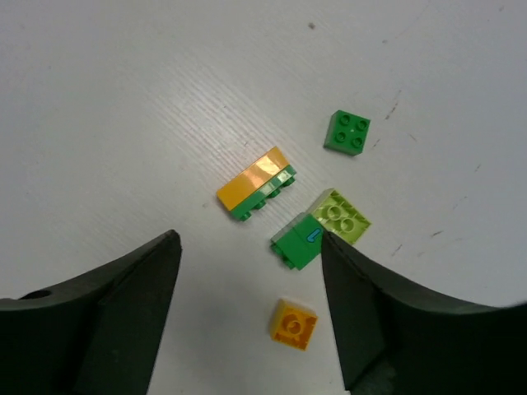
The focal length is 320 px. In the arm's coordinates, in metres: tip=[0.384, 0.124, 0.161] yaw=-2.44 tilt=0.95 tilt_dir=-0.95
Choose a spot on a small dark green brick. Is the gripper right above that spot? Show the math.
Small dark green brick: at (346, 132)
Where the gripper would land: (237, 229)
Offset right in the picture ≈ 0.094 m
Offset up in the picture ≈ 0.087 m
Picture right, in the arm's axes = (cos(yaw), sin(yaw)) = (cos(-2.44), sin(-2.44)) = (-0.764, -0.645)
Picture up, in the arm's axes = (-sin(yaw), cos(yaw)) = (0.645, -0.764)
Move = offset right × picture right + offset up × picture up = 0.094 × (-0.764, -0.645) + 0.087 × (0.645, -0.764) = (-0.016, -0.127) m
New position = tip + move = (0.384, 0.124) + (-0.016, -0.127) = (0.368, -0.003) m
Length of the move = √((-0.016)² + (-0.127)²) = 0.128 m
Lined up (within 0.02 m)? 0.128 ≥ 0.02, so no
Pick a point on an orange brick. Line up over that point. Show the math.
Orange brick: at (294, 323)
Where the gripper would land: (237, 229)
Offset right in the picture ≈ 0.049 m
Offset up in the picture ≈ -0.081 m
Picture right, in the arm's axes = (cos(yaw), sin(yaw)) = (cos(-2.44), sin(-2.44)) = (-0.764, -0.645)
Picture up, in the arm's axes = (-sin(yaw), cos(yaw)) = (0.645, -0.764)
Move = offset right × picture right + offset up × picture up = 0.049 × (-0.764, -0.645) + (-0.081) × (0.645, -0.764) = (-0.090, 0.030) m
New position = tip + move = (0.384, 0.124) + (-0.090, 0.030) = (0.294, 0.154) m
Length of the move = √((-0.090)² + 0.030²) = 0.095 m
Lined up to begin with (within 0.02 m)? 0.095 ≥ 0.02, so no
